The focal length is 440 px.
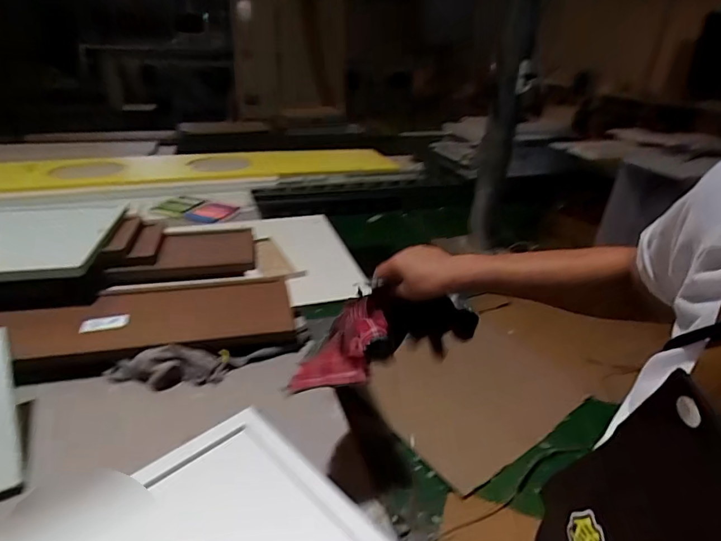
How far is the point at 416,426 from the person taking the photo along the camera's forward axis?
7.727 ft

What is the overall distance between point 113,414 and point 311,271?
0.548 meters

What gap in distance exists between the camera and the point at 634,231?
2.349 meters

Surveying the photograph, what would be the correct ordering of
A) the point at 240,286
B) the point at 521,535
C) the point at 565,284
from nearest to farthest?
the point at 565,284
the point at 240,286
the point at 521,535

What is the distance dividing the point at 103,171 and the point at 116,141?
0.761 metres

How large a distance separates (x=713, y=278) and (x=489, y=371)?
216.6 centimetres

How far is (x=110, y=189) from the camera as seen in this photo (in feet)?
4.517

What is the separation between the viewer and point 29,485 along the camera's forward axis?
2.045 ft

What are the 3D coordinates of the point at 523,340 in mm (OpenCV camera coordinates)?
(814, 351, 2199)

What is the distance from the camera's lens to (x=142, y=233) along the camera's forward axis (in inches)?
42.87

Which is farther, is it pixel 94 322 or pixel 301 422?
pixel 94 322

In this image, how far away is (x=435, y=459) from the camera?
97.00 inches

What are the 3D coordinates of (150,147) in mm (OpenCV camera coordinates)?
(-1114, -650, 2330)

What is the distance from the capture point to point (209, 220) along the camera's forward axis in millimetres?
1423

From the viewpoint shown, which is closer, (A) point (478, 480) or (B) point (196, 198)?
(B) point (196, 198)

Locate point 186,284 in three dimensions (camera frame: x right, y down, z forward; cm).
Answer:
(-40.2, 3.3, 101.6)

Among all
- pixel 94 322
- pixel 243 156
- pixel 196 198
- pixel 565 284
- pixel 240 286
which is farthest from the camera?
pixel 243 156

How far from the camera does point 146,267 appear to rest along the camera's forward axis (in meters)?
1.005

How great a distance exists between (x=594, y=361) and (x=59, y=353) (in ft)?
7.529

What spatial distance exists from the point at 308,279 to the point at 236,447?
65.8cm

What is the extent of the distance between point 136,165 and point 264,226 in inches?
25.82

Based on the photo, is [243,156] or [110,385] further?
[243,156]

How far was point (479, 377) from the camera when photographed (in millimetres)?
2291
